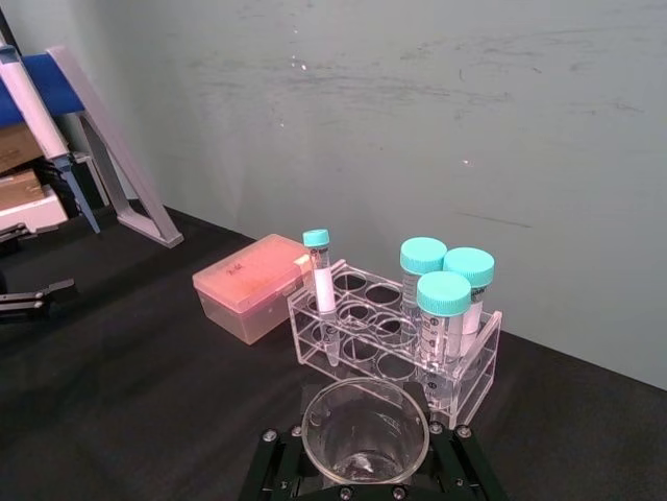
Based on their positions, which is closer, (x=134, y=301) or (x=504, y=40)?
(x=134, y=301)

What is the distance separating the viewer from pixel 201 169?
1.16 metres

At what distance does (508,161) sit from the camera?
0.60 metres

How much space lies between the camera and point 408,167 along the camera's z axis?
2.338ft

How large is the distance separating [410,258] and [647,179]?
1.313 feet

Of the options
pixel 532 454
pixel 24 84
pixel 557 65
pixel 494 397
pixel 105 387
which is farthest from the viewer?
pixel 557 65

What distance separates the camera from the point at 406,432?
14.4cm

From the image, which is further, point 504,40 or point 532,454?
point 504,40

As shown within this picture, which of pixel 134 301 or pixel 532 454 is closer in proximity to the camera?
pixel 532 454

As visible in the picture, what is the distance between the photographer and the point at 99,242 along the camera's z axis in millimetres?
645

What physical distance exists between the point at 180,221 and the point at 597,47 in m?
0.63

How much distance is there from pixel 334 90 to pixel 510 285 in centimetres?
46.0

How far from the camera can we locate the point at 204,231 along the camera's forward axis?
0.64m

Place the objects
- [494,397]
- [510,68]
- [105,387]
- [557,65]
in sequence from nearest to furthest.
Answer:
[494,397] → [105,387] → [557,65] → [510,68]

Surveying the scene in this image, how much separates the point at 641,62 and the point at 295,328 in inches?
18.86

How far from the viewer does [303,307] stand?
35.0 centimetres

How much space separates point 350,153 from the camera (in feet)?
2.57

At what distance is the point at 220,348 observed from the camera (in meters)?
0.41

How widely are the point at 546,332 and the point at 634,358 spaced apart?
0.401ft

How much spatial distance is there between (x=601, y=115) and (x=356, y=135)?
0.38 meters

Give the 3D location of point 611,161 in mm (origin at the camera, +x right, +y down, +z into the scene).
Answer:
(353, -114, 516)

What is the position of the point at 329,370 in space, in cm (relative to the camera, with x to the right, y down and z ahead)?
(-0.3, 10.7, 37.0)

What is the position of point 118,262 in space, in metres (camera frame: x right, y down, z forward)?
(-0.306, 0.016, 0.583)
